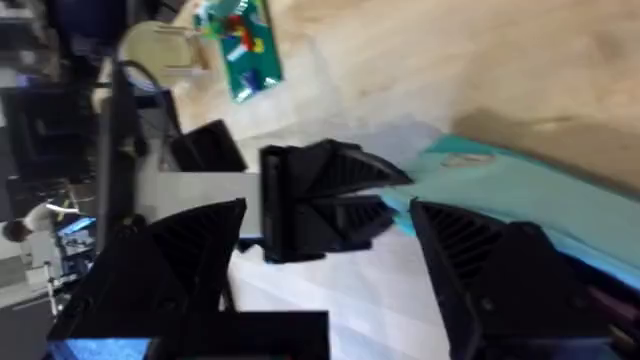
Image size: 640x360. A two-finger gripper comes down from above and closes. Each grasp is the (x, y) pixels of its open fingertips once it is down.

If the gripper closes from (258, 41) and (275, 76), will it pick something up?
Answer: No

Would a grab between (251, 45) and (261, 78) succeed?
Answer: No

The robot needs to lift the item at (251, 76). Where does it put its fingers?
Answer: [[252, 65], [261, 97]]

